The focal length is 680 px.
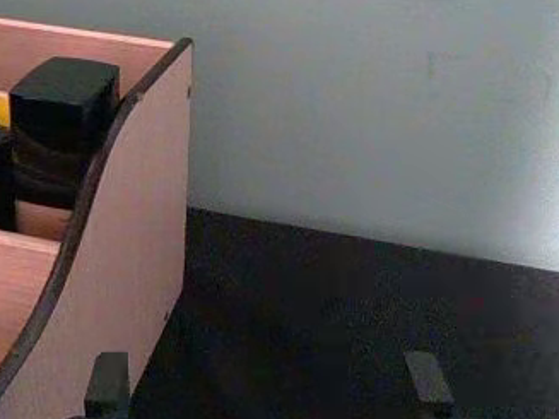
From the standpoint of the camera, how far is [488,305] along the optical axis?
375mm

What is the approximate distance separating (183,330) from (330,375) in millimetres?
74

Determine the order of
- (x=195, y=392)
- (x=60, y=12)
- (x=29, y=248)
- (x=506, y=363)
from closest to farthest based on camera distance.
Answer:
1. (x=29, y=248)
2. (x=195, y=392)
3. (x=506, y=363)
4. (x=60, y=12)

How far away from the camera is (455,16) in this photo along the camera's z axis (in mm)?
357

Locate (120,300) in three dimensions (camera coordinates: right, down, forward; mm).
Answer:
(-61, 34, 255)

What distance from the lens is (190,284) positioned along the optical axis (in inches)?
14.24

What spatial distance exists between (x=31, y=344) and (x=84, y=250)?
3.6 cm

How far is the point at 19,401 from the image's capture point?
18.0 cm

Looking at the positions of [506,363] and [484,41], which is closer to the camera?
[506,363]

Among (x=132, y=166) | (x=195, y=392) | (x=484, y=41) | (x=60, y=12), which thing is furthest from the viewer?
(x=60, y=12)

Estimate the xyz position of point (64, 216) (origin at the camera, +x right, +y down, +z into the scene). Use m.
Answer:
(-0.074, 0.002, 0.229)

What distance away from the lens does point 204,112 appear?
0.408 metres

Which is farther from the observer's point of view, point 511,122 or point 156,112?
point 511,122

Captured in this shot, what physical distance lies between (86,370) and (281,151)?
21.6 centimetres

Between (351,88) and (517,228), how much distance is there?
13.3 centimetres

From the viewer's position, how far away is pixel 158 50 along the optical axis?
11.24 inches

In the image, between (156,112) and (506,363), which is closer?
(156,112)

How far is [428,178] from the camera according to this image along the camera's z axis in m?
0.409

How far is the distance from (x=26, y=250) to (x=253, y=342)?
14.9 cm

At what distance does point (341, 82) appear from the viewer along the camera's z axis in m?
0.385

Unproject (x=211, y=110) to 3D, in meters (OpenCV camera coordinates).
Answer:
(-0.042, -0.061, 0.406)

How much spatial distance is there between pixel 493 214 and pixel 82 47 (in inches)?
10.23

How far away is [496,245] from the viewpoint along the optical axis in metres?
0.425
